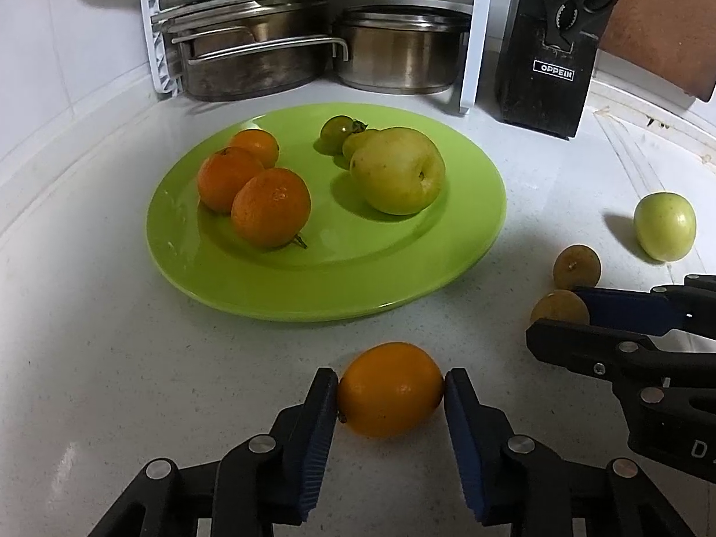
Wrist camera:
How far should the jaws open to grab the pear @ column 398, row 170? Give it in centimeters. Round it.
5 centimeters
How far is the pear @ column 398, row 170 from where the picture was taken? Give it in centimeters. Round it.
17 centimeters
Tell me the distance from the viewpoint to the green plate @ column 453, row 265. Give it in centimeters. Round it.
16 centimeters
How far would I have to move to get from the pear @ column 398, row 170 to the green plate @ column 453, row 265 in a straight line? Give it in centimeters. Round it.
6 centimeters
